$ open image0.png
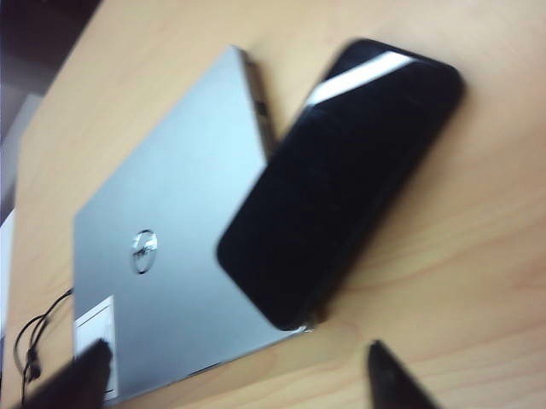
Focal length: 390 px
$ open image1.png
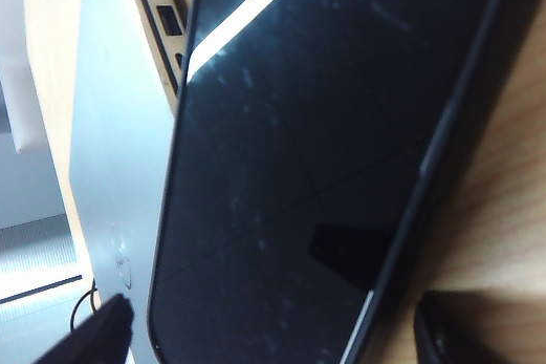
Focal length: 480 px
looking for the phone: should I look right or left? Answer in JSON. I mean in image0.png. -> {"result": "right"}
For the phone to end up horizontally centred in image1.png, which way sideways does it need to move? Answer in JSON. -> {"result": "left"}
